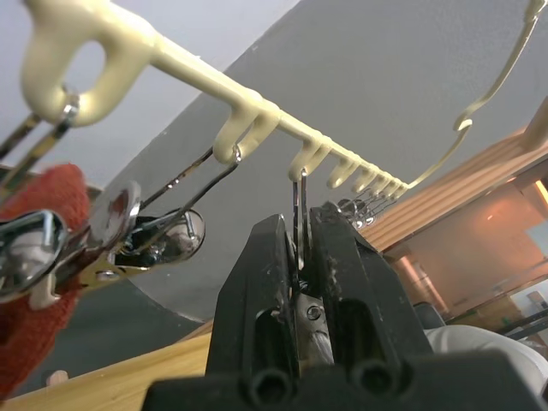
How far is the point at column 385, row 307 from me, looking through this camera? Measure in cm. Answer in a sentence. It's 6.5 cm away.
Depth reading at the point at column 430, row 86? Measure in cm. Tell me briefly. Close to 74.0 cm.
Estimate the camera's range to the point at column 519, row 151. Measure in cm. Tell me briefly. Close to 45.0 cm.
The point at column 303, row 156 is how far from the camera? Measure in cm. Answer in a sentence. Its depth is about 11.7 cm.
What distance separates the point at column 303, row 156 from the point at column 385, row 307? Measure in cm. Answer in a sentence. That's roughly 6.5 cm.
